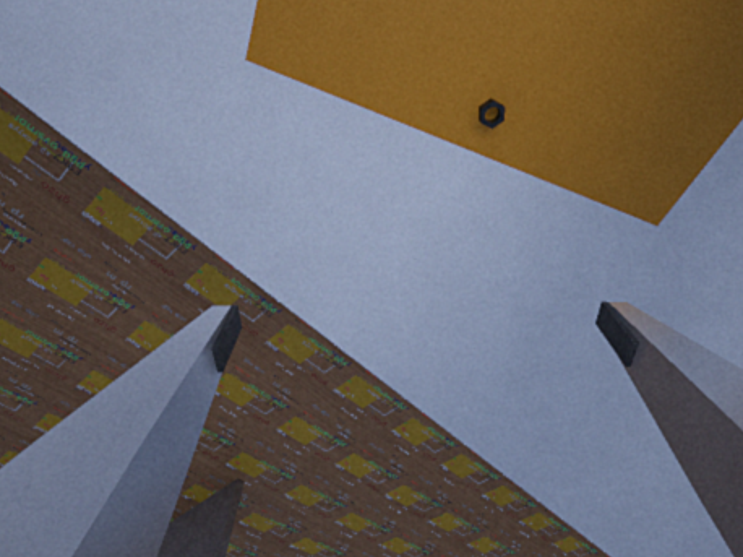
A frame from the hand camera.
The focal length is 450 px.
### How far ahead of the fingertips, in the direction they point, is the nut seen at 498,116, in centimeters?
About 29.7 cm

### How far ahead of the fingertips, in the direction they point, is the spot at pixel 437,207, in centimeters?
About 30.9 cm

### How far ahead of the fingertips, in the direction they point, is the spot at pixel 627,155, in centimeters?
About 30.7 cm

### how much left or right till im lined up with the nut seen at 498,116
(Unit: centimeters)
8.9 cm to the right

